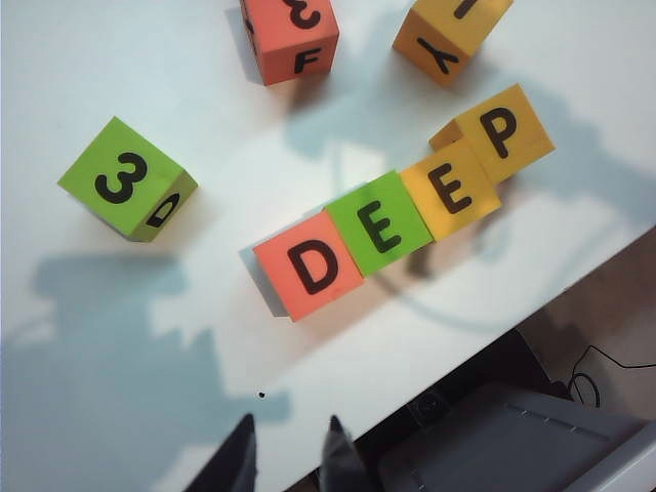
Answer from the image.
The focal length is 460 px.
**Question:** Give me the direct distance from the point at (x=112, y=176) to the point at (x=140, y=267).
A. 4.0 inches
B. 2.8 inches
**Answer:** B

**Question:** Tell me if the point at (x=112, y=176) is farther away than the point at (x=323, y=160).
A. No
B. Yes
**Answer:** A

**Question:** In the actual world, the point at (x=533, y=199) is how far from the point at (x=323, y=160)?
A. 12.6 inches
B. 3.2 inches
C. 6.4 inches
D. 25.1 inches
**Answer:** C

**Question:** How much distance separates the camera from the point at (x=9, y=247)?
A. 3.2 inches
B. 11.9 inches
C. 22.8 inches
D. 6.2 inches
**Answer:** B

